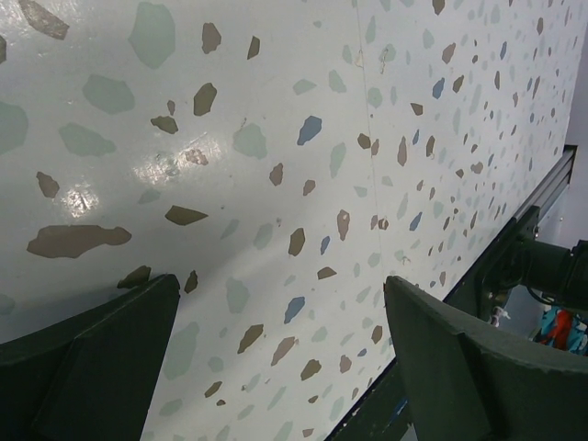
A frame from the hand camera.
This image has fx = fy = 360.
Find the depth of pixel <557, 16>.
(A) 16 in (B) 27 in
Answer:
(A)
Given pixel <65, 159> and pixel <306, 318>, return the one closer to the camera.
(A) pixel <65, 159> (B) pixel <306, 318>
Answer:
(A)
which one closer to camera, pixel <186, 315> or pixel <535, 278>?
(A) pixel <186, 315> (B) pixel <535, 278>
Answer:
(A)
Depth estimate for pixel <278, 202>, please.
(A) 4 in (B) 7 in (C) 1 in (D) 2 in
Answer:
(B)
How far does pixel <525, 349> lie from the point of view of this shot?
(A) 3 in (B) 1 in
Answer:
(A)
